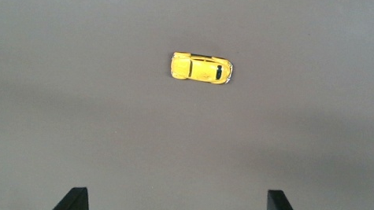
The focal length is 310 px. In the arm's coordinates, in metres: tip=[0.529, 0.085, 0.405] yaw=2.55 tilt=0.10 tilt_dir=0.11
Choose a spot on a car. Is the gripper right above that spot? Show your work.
Car: at (202, 67)
Going straight down, the gripper lands at: (208, 80)
Gap right in the picture ≈ -0.011 m
Gap up in the picture ≈ 0.022 m
Picture right, in the arm's axes = (cos(yaw), sin(yaw)) = (cos(2.55), sin(2.55)) = (-0.830, 0.558)
Picture up, in the arm's axes = (-sin(yaw), cos(yaw)) = (-0.558, -0.830)
Move = gap right * picture right + gap up * picture up = -0.011 * (-0.830, 0.558) + 0.022 * (-0.558, -0.830) = (-0.003, -0.024) m
New position = tip + move = (0.529, 0.085) + (-0.003, -0.024) = (0.526, 0.061) m
Distance to move = sqrt((-0.003)^2 + (-0.024)^2) = 0.024 m
Lined up (within 0.02 m)? 0.024 >= 0.02, so no
